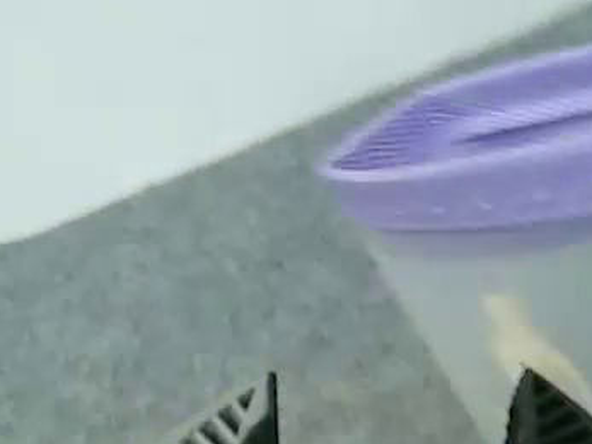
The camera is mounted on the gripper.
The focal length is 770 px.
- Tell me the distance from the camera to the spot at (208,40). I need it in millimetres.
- 457mm.
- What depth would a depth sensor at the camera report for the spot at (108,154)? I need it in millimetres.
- 477mm.
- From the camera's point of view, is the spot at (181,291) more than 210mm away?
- Yes.
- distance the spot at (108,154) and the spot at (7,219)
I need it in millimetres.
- 72mm.
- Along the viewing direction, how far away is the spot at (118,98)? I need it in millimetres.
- 460mm.
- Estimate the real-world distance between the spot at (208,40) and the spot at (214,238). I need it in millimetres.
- 115mm.
